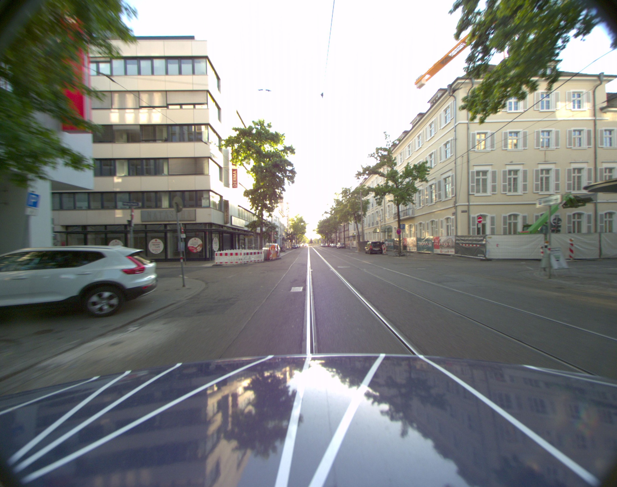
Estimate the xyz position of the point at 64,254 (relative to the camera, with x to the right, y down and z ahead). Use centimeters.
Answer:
(-562, 20, 497)

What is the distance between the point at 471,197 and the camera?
1985 centimetres

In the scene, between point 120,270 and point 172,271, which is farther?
point 172,271

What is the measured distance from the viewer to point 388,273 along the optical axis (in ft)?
37.8

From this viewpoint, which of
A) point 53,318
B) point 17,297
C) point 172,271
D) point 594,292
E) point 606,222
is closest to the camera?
point 17,297

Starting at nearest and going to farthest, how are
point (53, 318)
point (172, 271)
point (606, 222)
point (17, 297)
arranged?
point (17, 297), point (53, 318), point (172, 271), point (606, 222)

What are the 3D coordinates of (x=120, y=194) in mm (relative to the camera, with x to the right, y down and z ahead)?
(-17600, -4804, 20138)

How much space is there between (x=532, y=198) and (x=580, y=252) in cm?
700

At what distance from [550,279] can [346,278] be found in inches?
326

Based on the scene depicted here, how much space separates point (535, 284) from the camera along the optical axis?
27.6 feet

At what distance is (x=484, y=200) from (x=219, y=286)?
23249 millimetres

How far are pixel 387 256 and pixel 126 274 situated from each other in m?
23.5

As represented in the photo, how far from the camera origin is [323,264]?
1712 cm

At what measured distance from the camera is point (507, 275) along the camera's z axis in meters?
10.2

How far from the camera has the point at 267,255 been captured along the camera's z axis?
72.3 feet

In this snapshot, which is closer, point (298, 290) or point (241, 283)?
point (298, 290)

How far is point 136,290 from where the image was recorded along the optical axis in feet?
17.7

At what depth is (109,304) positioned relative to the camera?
5.19 metres

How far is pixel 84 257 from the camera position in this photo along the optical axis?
200 inches

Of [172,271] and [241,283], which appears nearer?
[241,283]

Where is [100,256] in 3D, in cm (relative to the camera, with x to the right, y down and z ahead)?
(-502, 25, 520)

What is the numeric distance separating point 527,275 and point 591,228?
18.5 meters

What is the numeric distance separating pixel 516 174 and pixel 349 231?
54890 millimetres
